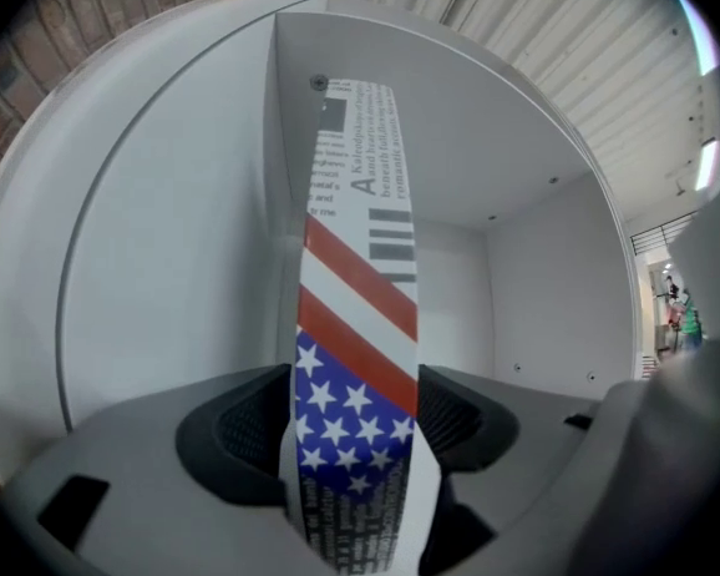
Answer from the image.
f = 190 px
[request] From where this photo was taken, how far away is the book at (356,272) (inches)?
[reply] Approximately 2.4 in.
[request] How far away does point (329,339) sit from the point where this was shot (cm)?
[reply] Approximately 5.7 cm.
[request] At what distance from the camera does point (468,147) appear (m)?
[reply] Approximately 0.158 m.
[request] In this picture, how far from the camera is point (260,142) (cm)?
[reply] Approximately 9.7 cm.
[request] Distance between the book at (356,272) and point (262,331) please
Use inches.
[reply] Approximately 5.6 in.
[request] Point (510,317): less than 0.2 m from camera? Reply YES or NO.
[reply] NO.
